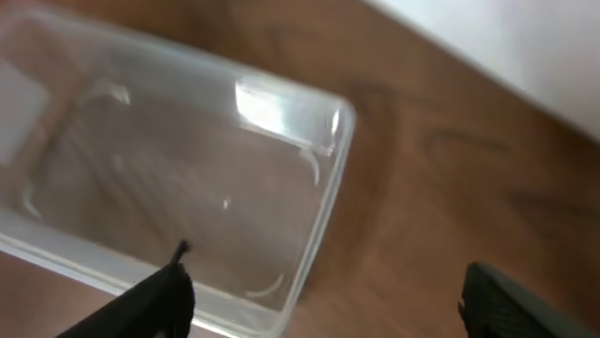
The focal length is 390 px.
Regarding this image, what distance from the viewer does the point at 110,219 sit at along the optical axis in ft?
1.266

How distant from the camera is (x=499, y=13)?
323 millimetres

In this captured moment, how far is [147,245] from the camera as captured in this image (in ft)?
1.236

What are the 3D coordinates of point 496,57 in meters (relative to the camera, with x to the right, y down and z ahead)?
(0.196, -0.111, 0.372)

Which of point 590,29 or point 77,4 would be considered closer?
point 590,29

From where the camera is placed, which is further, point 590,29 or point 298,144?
point 298,144

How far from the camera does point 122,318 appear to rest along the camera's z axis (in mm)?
69

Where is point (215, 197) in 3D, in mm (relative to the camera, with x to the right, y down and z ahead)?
(-81, 27, 385)

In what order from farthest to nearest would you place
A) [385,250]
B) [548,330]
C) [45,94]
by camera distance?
[45,94] > [385,250] > [548,330]

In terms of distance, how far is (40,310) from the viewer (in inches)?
14.46

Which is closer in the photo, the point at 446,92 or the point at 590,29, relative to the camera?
the point at 590,29

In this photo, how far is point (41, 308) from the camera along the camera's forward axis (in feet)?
1.207

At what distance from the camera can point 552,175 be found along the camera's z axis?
0.368 meters

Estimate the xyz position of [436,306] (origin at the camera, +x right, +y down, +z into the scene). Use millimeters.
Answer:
(122, 122, 346)

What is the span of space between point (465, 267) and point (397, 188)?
0.307ft

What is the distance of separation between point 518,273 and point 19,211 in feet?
1.552

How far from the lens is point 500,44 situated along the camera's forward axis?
0.354m

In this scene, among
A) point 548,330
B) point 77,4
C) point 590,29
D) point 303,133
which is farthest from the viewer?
point 77,4

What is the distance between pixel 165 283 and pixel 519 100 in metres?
0.410

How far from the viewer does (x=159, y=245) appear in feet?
1.233

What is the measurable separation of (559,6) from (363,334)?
311 mm

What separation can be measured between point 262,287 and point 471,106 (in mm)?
274

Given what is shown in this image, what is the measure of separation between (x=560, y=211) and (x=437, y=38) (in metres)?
0.214
